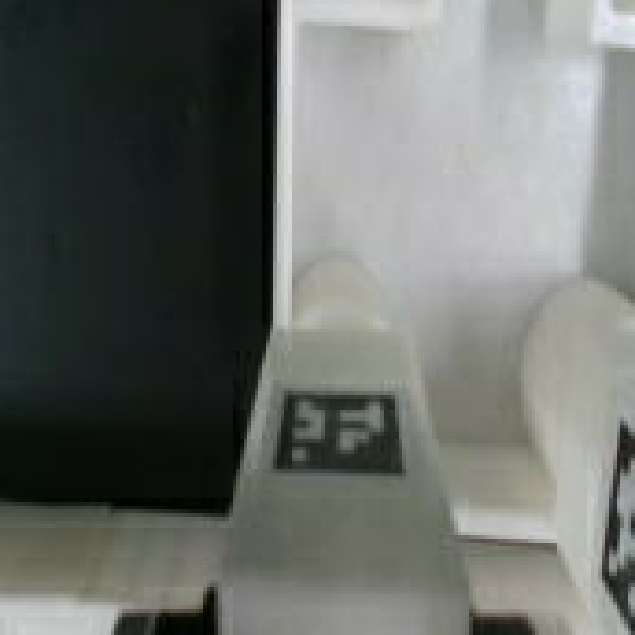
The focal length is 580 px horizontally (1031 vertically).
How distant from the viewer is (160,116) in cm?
15.5

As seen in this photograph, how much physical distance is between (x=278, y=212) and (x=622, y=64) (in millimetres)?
94

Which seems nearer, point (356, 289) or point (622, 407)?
point (622, 407)

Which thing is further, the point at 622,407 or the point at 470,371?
the point at 470,371

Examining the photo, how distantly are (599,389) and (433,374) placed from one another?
0.157ft

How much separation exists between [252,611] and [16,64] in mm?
124

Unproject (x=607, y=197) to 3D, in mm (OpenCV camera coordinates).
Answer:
(77, -18, 159)

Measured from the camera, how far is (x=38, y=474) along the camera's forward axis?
0.557 feet

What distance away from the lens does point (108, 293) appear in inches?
6.39

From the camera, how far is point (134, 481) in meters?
0.171

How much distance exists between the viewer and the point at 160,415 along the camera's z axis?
0.551 feet

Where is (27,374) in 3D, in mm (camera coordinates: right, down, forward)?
(-83, 9, 165)

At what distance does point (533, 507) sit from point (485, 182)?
1.93 inches

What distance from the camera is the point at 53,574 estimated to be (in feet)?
0.495

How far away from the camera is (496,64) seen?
6.04 inches

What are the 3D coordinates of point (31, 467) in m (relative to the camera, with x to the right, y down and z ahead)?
(-0.085, 0.025, 0.170)

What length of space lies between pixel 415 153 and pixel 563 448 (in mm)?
55

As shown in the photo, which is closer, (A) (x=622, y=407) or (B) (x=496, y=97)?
(A) (x=622, y=407)

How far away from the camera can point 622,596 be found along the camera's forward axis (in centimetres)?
11.5

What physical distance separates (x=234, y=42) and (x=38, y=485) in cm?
9.3

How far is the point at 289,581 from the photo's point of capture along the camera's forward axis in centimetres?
6.9
